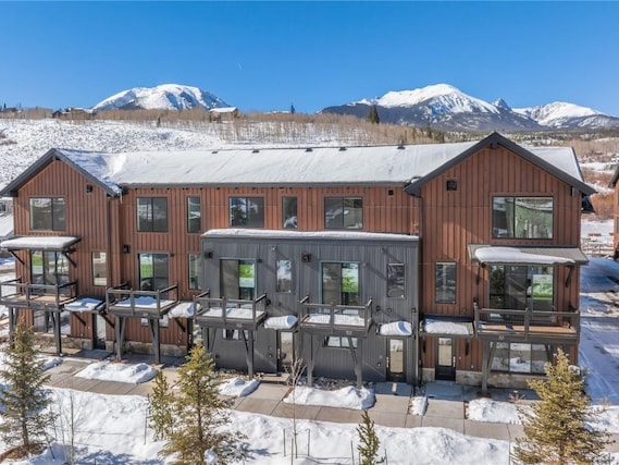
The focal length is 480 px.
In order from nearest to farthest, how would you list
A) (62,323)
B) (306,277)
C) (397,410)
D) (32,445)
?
1. (32,445)
2. (397,410)
3. (306,277)
4. (62,323)

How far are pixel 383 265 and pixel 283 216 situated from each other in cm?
454

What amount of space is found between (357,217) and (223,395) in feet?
26.8

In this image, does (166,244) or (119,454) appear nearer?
(119,454)

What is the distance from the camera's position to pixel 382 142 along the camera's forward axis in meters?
74.2

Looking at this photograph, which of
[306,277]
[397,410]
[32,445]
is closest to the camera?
[32,445]

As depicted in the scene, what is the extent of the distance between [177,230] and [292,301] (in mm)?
6034

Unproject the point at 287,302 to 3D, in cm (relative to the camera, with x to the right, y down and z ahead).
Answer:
(-84, 269, 1851)

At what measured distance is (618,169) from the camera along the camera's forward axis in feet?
125

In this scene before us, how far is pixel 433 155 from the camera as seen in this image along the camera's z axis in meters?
20.0

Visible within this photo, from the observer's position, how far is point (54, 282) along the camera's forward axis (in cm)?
2178

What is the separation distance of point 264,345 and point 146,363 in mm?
5267

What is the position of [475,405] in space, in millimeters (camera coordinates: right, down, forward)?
(5342, 5553, 15442)

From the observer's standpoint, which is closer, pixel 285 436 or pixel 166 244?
pixel 285 436

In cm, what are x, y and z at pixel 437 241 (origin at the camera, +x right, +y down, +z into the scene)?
(473, 32, 1771)

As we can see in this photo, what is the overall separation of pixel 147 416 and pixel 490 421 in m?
10.3

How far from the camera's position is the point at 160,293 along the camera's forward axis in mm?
19499

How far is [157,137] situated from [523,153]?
2742 inches

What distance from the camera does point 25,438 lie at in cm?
1287

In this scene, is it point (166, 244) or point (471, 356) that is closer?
point (471, 356)

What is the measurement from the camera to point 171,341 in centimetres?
2078

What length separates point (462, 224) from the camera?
17451 mm

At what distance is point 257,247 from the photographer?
18734 mm
